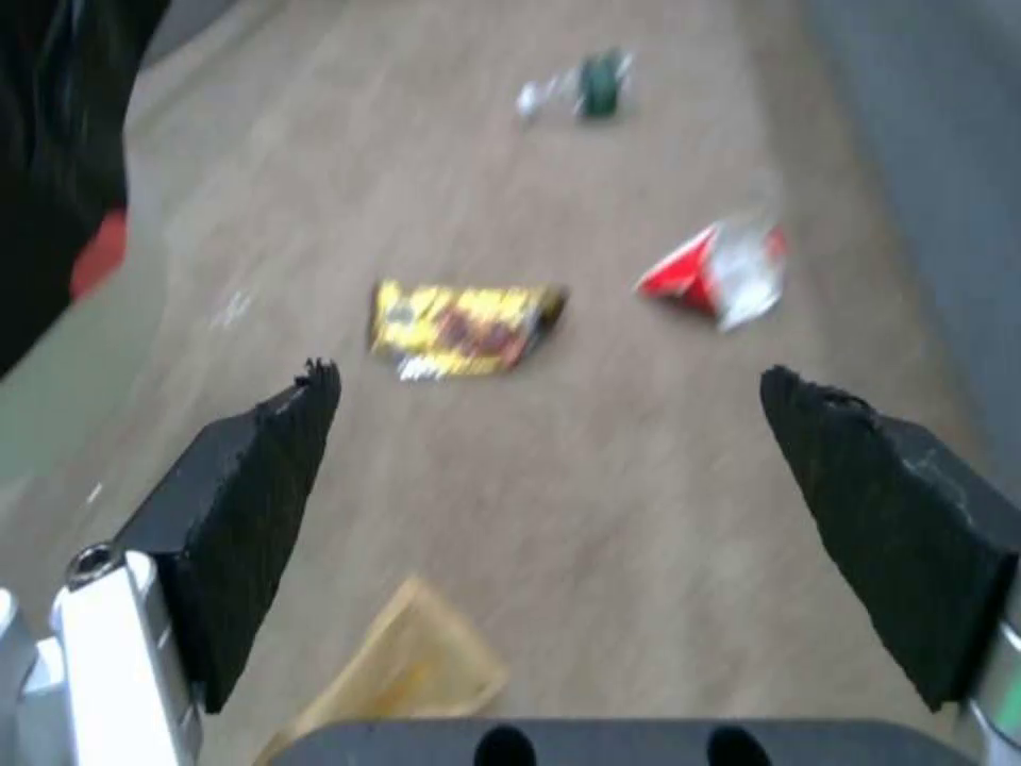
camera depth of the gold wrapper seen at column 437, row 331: 0.523 m
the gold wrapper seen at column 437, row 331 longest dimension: 0.176 m
